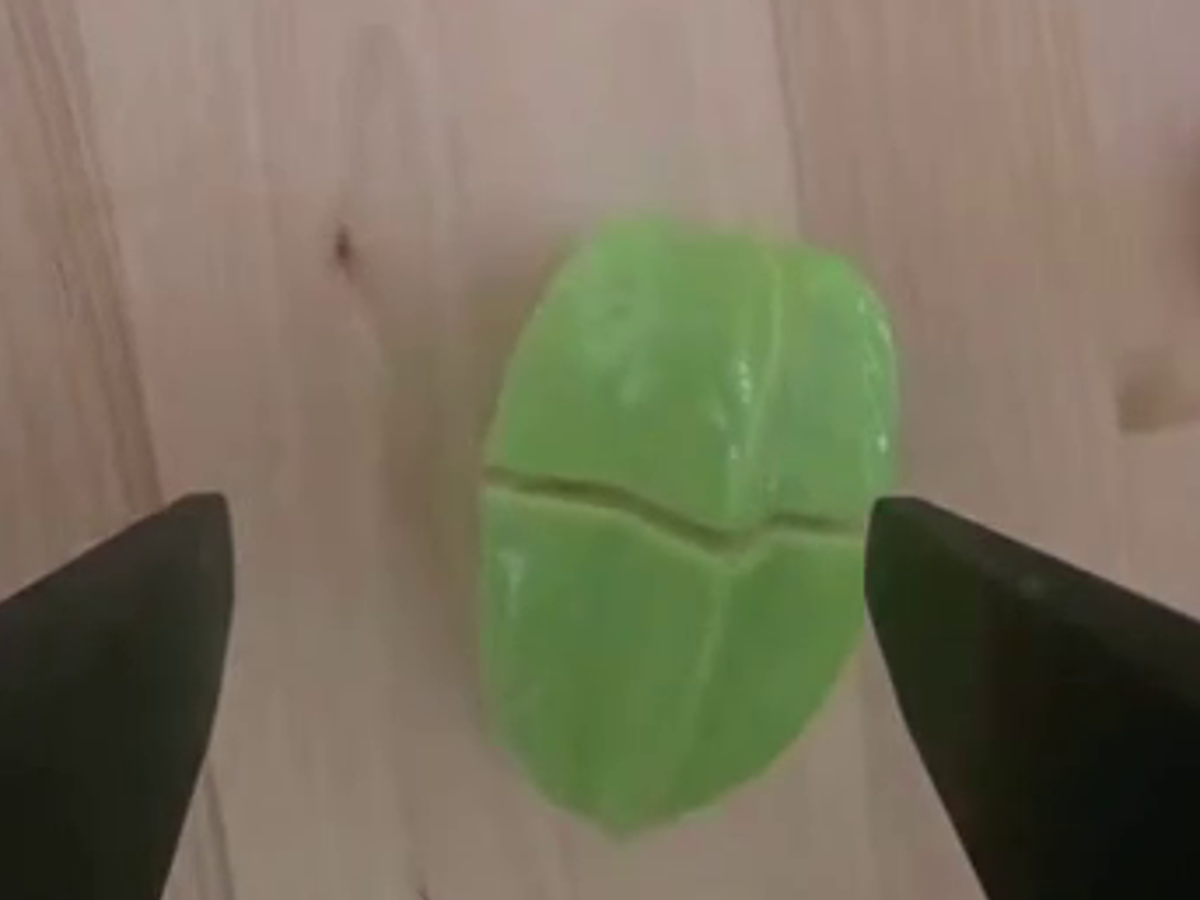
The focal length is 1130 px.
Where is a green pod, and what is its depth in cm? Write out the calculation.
Position in the image: (701, 390)
Opposite edges: (621, 832), (729, 236)
Size in the image = √((729 − 621)² + (832 − 236)²) = 606 px
Real size ≈ 7.1 cm
Distance = focal length × real size ÷ size in the image = 1130 × 7.1 ÷ 606 = 13.2 cm
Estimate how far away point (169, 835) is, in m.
0.09
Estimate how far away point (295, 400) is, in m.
0.15
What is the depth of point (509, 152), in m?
0.16
